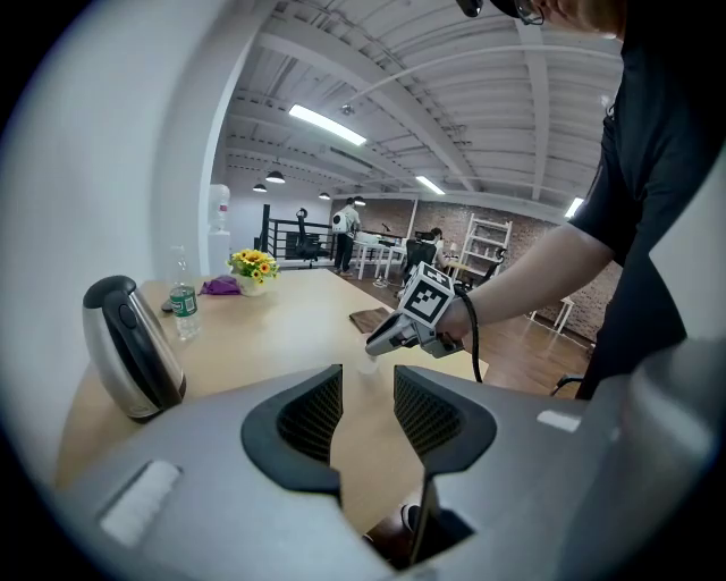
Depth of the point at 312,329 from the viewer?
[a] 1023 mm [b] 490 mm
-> b
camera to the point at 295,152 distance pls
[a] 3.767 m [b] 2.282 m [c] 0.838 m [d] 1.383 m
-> a
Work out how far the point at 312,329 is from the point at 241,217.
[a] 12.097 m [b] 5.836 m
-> b
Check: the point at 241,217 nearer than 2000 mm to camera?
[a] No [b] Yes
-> a
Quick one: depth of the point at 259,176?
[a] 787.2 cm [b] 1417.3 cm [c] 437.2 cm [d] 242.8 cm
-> c
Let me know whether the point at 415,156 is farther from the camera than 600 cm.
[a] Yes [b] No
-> b
